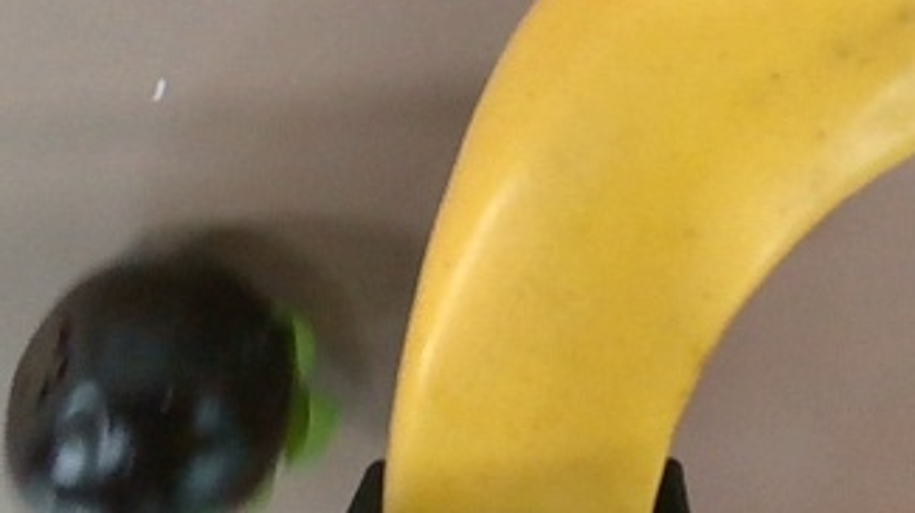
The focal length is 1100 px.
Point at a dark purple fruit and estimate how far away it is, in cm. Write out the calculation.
Location: (150, 393)
Edge pixels: (46, 321), (263, 487)
Span in pixels = sqrt((263 - 46)^2 + (487 - 321)^2) = 273 px
Real span ≈ 5.7 cm
Depth = focal length * real span / span in pixels = 1100 * 5.7 / 273 = 23.0 cm
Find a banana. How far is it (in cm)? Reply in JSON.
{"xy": [753, 128], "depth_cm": 11.0}
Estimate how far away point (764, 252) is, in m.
0.117
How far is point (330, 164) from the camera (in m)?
0.246
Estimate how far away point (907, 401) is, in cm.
27.4
